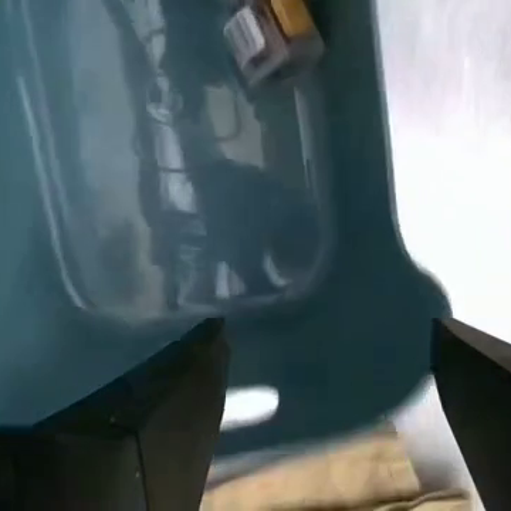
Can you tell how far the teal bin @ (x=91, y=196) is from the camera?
262 millimeters
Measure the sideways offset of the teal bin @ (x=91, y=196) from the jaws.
125 millimeters to the left
